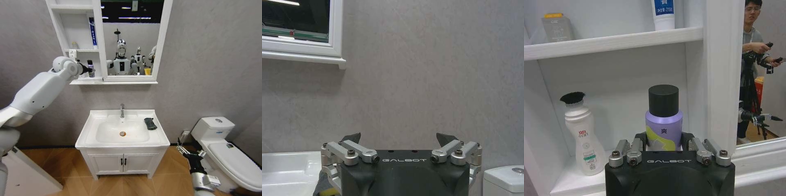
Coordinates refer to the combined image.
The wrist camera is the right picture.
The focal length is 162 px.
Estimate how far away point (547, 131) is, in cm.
27.4
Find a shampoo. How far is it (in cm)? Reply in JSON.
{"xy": [664, 122], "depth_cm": 18.4}
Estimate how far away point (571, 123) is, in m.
0.25
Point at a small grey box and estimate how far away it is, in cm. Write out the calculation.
Pixel: (556, 27)
Edges: (545, 30), (570, 24)
Size in pixels = √((570 − 545)² + (30 − 24)²) = 26 px
Real size ≈ 3.7 cm
Distance = focal length × real size ÷ size in pixels = 162 × 3.7 ÷ 26 = 23.1 cm
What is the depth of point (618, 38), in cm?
20.4
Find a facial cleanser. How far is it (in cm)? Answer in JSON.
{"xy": [664, 14], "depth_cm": 24.4}
